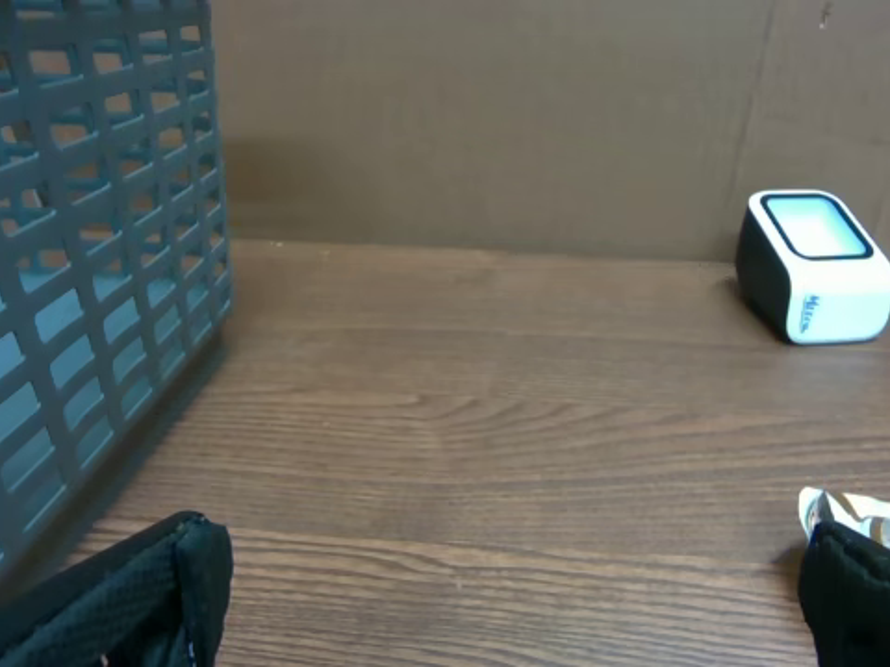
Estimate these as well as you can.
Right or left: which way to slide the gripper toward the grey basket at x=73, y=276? left
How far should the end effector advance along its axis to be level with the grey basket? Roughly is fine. 16 cm
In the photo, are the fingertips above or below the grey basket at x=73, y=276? below
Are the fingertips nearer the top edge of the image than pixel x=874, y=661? yes
